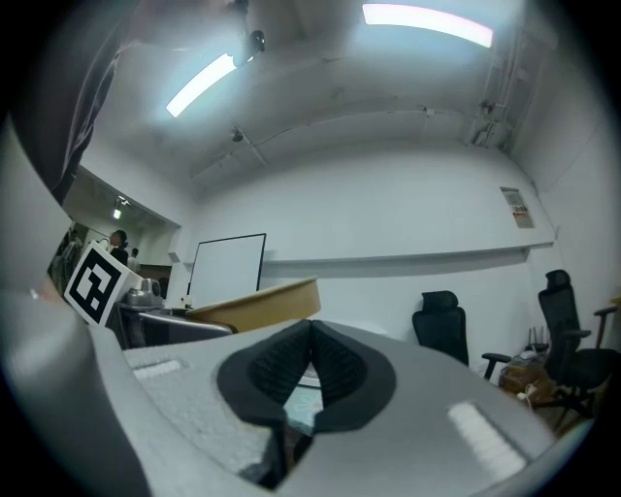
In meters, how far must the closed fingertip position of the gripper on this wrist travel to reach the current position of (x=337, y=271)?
1.315

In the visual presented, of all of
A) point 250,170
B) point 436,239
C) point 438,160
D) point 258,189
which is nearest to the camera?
point 436,239

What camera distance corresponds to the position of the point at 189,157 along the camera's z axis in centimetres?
195.2

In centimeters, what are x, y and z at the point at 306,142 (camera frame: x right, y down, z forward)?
(-7.6, -144.1, 176.7)

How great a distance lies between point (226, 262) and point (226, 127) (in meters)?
1.906

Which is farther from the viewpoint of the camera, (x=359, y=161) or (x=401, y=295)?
(x=359, y=161)

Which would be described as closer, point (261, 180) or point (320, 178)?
point (320, 178)

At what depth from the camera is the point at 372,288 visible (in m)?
1.231

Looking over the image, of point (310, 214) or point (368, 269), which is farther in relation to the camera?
point (310, 214)

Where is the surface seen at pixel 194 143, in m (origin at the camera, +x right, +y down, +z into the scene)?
(-1.906, -1.686, 1.700)

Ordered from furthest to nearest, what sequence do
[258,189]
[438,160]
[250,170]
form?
[250,170], [258,189], [438,160]

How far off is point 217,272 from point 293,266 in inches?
33.81

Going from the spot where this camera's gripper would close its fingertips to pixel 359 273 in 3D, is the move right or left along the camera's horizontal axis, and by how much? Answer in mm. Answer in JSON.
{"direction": "right", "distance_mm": 452}

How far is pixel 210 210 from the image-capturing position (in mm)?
2231

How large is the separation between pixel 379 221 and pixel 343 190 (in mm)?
532

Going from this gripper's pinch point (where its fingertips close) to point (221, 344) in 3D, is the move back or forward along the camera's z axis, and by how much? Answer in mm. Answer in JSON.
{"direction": "back", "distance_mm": 40}

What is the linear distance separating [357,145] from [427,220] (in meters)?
1.343

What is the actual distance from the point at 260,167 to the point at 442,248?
8.611ft

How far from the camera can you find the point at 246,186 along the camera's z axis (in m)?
2.075

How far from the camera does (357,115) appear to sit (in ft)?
4.329

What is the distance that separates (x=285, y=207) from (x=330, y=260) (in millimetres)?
827

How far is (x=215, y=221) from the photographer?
2.046 meters

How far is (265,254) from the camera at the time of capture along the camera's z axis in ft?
5.034

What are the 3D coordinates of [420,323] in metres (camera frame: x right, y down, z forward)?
(0.837, 0.592, 0.894)

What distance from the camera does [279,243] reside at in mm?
1525

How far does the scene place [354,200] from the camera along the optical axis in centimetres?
142.6

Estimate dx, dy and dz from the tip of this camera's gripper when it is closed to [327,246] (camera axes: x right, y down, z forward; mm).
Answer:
(154, -59, 1245)
